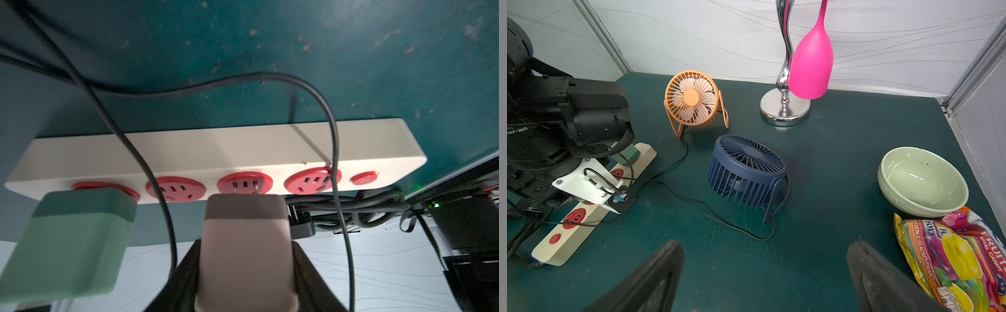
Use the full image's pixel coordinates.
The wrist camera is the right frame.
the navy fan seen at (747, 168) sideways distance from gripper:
Left: 23 mm.
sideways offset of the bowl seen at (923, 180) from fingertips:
Right: 292 mm.
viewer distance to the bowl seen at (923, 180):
321 mm.
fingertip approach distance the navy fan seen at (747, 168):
150 mm.
